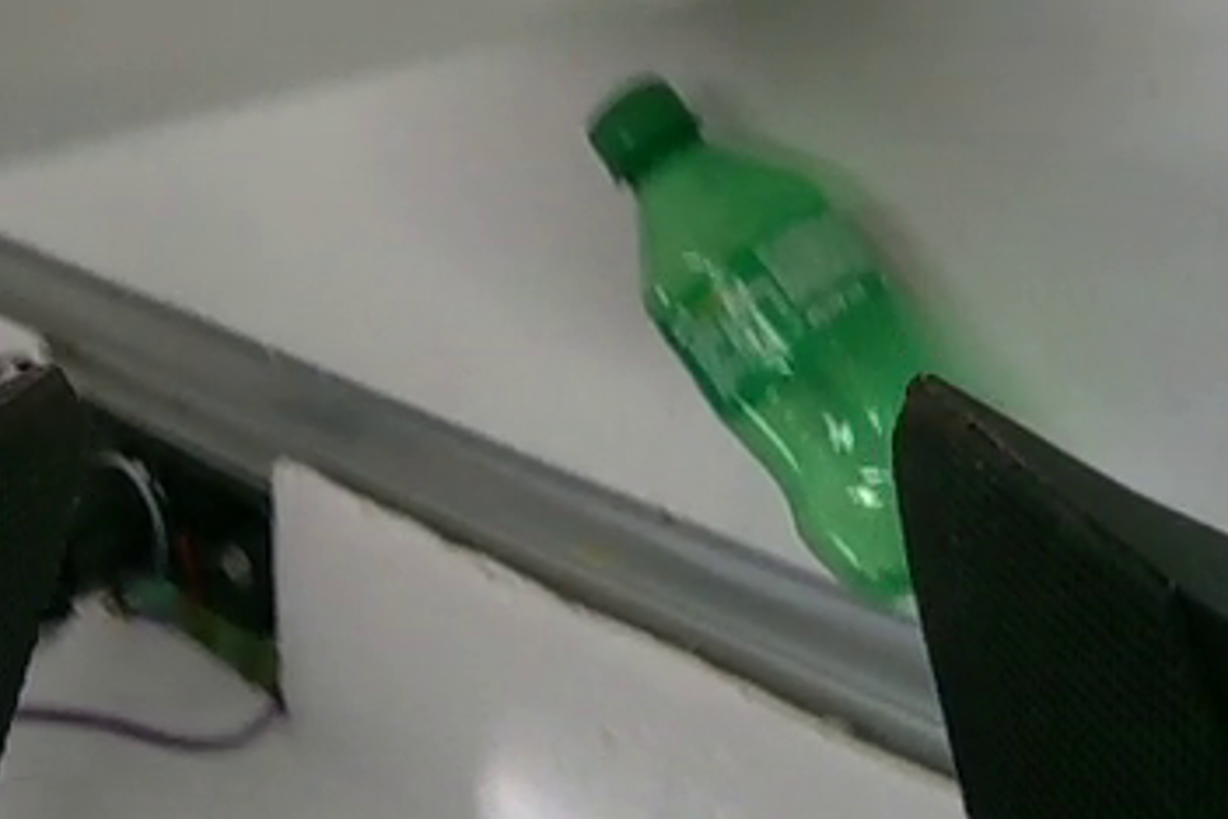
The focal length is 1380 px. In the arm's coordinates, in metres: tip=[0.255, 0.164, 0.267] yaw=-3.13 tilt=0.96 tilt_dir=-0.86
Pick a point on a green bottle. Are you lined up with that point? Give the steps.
Green bottle: pixel (778, 306)
Where the gripper would land if lowered vertically: (1216, 154)
Error right in the picture ≈ -0.091 m
Error up in the picture ≈ -0.046 m
Picture right, in the arm's axes = (cos(yaw), sin(yaw)) = (cos(-3.13), sin(-3.13)) = (-1.000, -0.012)
Picture up, in the arm's axes = (-sin(yaw), cos(yaw)) = (0.012, -1.000)
Move = error right × picture right + error up × picture up = -0.091 × (-1.000, -0.012) + (-0.046) × (0.012, -1.000) = (0.090, 0.047) m
Goal = tip + move = (0.255, 0.164) + (0.090, 0.047) = (0.345, 0.211) m
Distance to move = √(0.090² + 0.047²) = 0.102 m
Lined up (within 0.02 m)? 0.102 ≥ 0.02, so no
